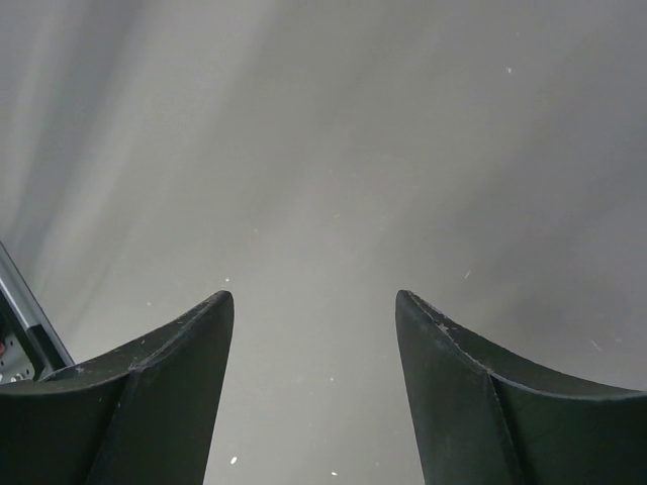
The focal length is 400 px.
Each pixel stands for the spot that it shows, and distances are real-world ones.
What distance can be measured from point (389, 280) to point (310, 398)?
0.328ft

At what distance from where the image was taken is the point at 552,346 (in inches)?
7.30

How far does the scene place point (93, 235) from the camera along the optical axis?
13.95 inches

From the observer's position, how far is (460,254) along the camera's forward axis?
0.201 meters

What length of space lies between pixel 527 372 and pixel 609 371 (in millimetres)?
136

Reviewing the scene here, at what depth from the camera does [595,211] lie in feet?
0.559

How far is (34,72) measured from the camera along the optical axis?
367 millimetres

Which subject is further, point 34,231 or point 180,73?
point 34,231

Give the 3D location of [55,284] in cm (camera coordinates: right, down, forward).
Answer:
(-27.3, 3.9, 39.8)

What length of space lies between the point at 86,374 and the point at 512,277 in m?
0.179

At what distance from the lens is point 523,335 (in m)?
0.191

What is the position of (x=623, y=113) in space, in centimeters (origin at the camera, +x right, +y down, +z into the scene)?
(12.4, -5.5, 16.1)

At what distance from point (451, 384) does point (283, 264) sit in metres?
0.177

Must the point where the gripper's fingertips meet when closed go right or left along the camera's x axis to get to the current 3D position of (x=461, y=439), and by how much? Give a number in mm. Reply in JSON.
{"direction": "right", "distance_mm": 33}

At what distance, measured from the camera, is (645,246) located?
163 mm

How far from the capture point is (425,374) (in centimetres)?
11.0

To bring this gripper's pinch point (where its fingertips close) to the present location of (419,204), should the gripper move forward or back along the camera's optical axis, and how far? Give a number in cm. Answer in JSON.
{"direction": "forward", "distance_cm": 5.9}

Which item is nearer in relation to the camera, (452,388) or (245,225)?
(452,388)

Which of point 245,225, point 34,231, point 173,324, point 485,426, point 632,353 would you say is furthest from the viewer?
point 34,231

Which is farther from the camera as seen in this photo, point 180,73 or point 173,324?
point 180,73

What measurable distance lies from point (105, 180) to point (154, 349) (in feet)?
0.976

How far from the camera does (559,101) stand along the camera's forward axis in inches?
6.75

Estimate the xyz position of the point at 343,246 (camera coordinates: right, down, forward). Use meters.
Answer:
(0.012, 0.000, 0.233)

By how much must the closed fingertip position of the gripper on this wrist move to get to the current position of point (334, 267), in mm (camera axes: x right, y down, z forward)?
(10, -7, 89)

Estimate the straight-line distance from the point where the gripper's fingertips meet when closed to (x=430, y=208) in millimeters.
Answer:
91

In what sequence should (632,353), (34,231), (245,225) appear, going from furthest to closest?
(34,231), (245,225), (632,353)

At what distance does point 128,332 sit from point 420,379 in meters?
0.308
